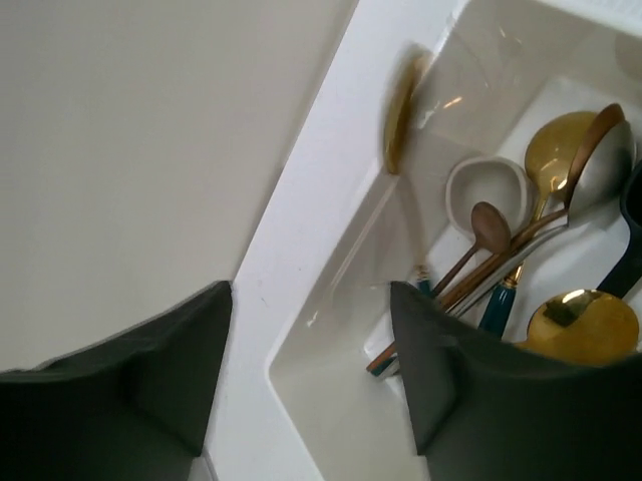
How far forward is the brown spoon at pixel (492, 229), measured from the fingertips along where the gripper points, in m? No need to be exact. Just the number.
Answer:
0.05
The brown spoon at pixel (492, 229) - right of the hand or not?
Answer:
yes
